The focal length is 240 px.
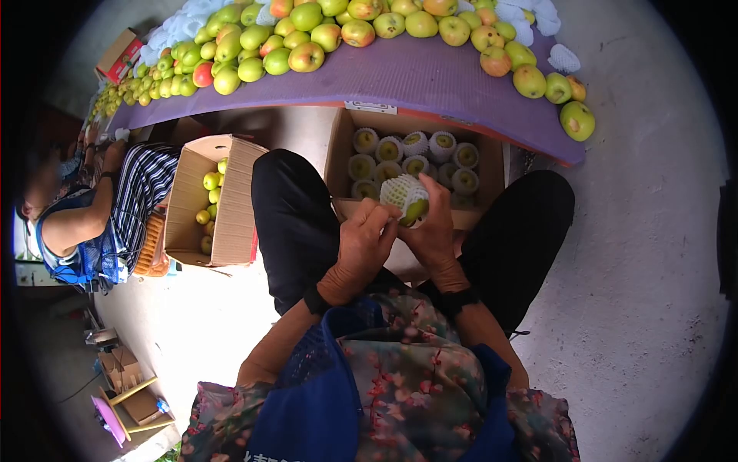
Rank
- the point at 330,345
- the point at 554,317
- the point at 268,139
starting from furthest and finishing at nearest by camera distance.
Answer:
the point at 268,139 → the point at 554,317 → the point at 330,345

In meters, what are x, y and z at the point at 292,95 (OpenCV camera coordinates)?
(-0.154, -0.266, 0.361)

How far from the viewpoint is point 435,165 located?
0.716 m

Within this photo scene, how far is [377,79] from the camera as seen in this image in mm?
343

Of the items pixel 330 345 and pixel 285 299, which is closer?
pixel 330 345

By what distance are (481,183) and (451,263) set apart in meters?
0.396

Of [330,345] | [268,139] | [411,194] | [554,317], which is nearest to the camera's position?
[330,345]

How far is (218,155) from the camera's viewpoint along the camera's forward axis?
70.8 centimetres

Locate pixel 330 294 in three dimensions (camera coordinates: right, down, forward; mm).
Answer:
(-61, 74, 304)

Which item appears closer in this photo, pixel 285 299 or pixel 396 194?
pixel 396 194

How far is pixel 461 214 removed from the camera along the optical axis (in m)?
0.652

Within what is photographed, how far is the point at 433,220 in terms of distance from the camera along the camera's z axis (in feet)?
1.052

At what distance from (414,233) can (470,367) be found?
0.199 meters

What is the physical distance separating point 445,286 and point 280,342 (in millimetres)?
249

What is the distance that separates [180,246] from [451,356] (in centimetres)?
96.0

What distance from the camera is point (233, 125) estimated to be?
0.835 meters

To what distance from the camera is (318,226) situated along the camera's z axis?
16.02 inches

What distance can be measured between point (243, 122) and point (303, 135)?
329 mm

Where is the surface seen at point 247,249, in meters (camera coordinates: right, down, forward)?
(-0.400, 0.032, 0.661)

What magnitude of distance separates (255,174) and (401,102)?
0.949ft

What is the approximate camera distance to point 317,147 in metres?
0.801

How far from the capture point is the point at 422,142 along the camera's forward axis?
0.644m

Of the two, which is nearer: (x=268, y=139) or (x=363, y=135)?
(x=363, y=135)
